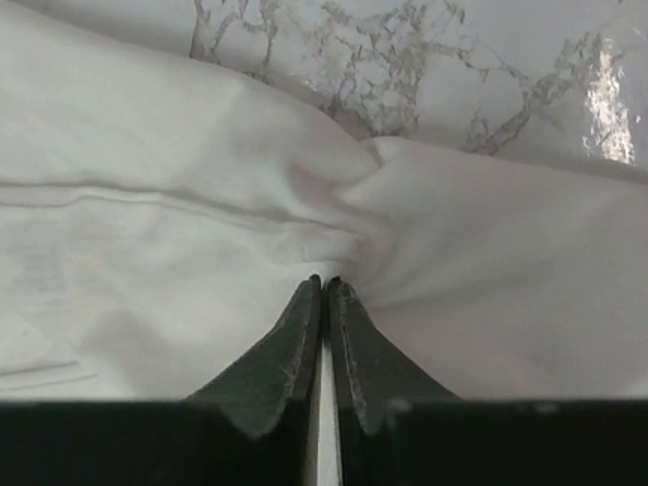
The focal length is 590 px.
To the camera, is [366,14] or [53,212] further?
[53,212]

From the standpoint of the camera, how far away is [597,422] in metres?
0.034

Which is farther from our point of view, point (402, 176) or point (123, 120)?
point (123, 120)

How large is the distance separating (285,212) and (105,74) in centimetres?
7.0

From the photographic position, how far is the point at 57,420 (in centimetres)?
3.4

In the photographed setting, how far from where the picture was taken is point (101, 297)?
200 mm

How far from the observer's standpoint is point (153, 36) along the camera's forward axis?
17.7cm

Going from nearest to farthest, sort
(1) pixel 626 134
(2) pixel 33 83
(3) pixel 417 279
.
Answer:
(1) pixel 626 134 → (3) pixel 417 279 → (2) pixel 33 83

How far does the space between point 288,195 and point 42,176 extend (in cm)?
9.3

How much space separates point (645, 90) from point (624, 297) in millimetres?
53

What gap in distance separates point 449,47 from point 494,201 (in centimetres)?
4.3

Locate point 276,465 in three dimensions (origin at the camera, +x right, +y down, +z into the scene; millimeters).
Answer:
(-4, 18, 48)

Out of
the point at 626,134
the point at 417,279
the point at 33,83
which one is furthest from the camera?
the point at 33,83

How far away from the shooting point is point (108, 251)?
0.640ft

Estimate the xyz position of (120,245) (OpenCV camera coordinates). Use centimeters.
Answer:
(-6.6, 0.1, 19.3)

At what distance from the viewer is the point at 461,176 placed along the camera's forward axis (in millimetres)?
157

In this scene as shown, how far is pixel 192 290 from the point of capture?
0.189 meters

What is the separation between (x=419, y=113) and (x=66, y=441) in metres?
0.141

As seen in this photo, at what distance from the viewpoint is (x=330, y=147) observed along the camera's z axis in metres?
0.164

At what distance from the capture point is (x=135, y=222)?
0.618 ft

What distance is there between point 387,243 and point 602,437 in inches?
5.21

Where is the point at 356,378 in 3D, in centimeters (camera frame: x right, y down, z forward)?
(0.5, 2.0, 8.7)
